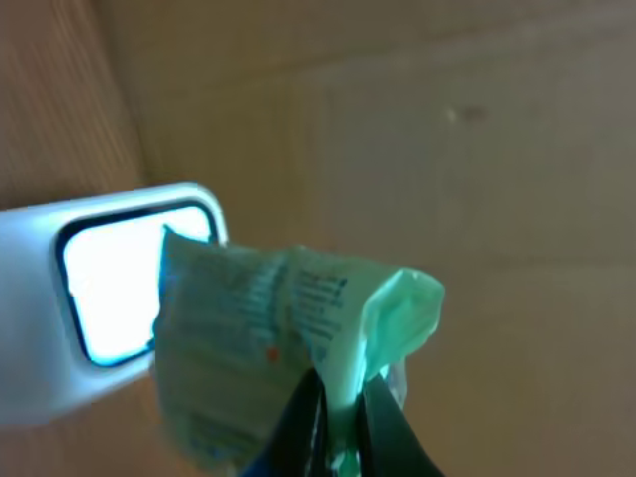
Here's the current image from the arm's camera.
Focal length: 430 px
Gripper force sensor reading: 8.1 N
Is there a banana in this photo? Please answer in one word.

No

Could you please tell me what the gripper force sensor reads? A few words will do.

It reads 8.1 N.

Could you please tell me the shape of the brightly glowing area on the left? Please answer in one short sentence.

It is roughly a rectangle with rounded corners.

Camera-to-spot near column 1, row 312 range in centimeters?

Around 18.7 centimetres

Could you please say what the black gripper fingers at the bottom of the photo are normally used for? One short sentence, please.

They are normally used for grasping and holding objects.

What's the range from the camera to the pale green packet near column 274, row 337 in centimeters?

Around 10.3 centimetres

